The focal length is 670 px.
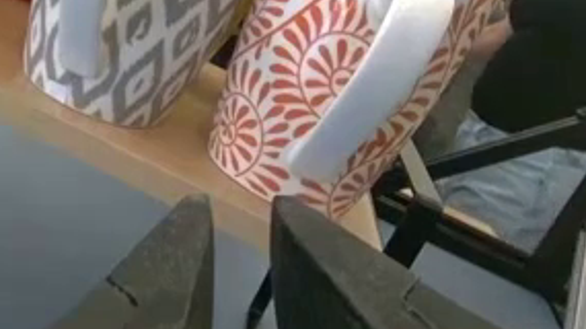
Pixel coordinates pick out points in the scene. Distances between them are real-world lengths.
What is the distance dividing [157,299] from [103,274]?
36.9 centimetres

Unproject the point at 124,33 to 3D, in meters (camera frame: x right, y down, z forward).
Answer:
(-0.061, -0.047, 0.231)

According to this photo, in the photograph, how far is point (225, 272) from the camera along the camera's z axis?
1.621ft

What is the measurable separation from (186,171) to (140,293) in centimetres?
17.9

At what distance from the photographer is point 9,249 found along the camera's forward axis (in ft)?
1.276

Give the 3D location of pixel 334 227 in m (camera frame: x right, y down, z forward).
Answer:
(0.005, 0.008, 0.094)

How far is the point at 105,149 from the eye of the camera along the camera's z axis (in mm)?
239

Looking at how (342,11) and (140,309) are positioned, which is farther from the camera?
(342,11)

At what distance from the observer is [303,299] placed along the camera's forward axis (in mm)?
89

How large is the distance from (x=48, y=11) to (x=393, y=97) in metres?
0.126

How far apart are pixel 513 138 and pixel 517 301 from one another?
170 mm

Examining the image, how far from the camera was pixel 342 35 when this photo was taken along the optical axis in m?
0.228

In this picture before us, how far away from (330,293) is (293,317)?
1.6 centimetres

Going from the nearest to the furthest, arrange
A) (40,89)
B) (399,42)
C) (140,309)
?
(140,309), (399,42), (40,89)

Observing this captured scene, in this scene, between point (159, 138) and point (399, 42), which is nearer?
point (399, 42)

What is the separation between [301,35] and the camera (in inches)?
9.28

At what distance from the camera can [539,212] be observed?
83.5 centimetres

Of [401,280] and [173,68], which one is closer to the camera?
[401,280]

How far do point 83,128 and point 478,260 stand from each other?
0.627 m

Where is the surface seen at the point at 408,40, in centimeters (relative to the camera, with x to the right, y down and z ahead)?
(3.4, -3.8, 20.8)

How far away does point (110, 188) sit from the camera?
1.706 ft

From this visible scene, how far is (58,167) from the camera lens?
50.7 cm

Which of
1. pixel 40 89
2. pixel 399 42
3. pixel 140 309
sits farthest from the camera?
pixel 40 89
